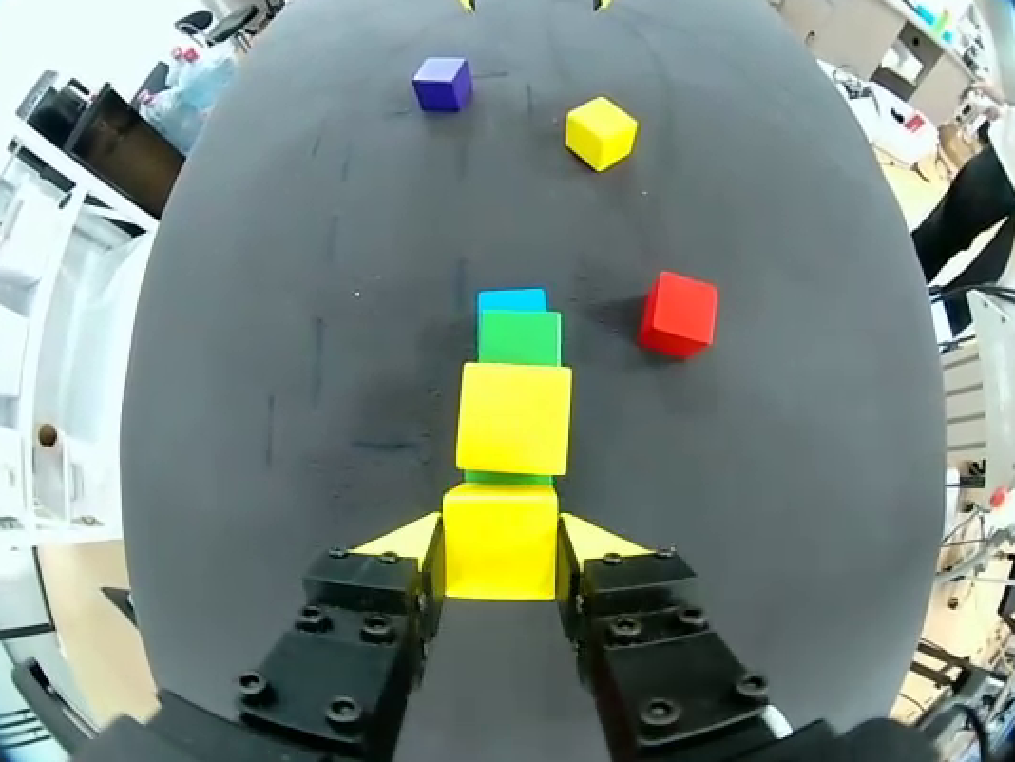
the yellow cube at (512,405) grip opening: 3.0 centimetres.
